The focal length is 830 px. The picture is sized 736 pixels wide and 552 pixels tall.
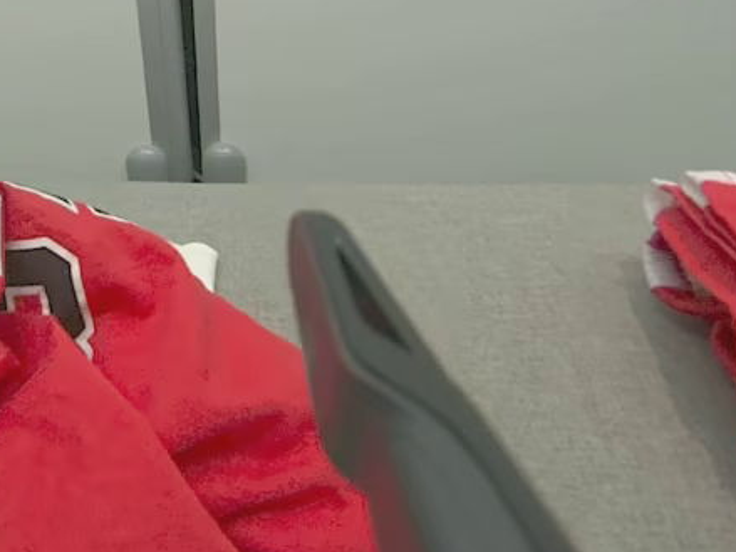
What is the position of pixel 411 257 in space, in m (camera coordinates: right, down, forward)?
(0.018, -0.009, 0.381)

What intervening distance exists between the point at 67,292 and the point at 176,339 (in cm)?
3.7

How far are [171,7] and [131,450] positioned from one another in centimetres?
51.9

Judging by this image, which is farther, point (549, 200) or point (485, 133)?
point (485, 133)

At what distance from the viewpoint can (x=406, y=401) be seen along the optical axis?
8.2 cm

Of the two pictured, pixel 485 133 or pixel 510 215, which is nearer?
pixel 510 215

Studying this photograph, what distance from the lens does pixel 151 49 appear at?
657mm

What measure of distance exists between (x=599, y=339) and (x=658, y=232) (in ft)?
0.164

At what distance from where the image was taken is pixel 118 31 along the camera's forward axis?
25.36 inches

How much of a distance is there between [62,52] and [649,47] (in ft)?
1.529

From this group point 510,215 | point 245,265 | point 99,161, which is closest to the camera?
point 245,265

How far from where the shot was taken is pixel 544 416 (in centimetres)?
30.5

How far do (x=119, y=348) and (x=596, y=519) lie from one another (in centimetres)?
14.8

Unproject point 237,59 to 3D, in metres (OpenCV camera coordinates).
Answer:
(-0.105, -0.182, 0.670)

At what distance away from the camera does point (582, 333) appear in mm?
344

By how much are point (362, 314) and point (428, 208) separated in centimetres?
33.6

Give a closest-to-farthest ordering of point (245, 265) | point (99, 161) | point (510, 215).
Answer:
point (245, 265) → point (510, 215) → point (99, 161)

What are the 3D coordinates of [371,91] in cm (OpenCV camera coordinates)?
(0.3, -15.4, 69.4)

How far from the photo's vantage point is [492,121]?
716 mm

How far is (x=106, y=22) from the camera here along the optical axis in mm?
638

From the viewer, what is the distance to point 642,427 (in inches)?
12.00

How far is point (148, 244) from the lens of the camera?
0.247 m

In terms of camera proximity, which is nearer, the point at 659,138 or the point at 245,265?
the point at 245,265
